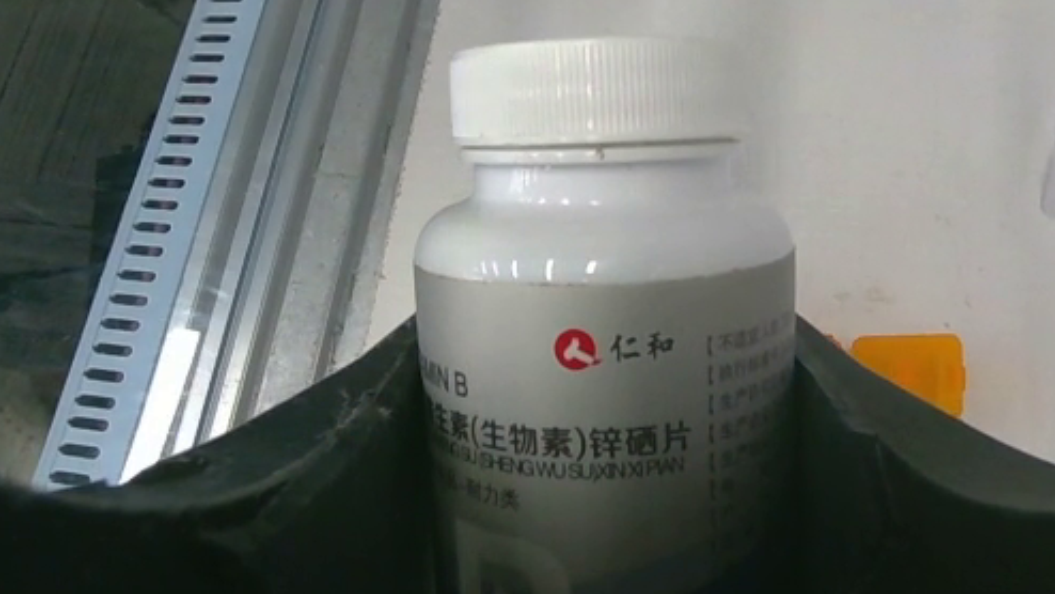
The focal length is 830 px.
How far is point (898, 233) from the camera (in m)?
0.33
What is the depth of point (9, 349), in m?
0.36
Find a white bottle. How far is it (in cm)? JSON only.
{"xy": [611, 407], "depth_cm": 9.0}
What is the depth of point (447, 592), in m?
0.10
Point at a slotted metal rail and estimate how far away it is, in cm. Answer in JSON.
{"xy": [257, 129], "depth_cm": 38.2}
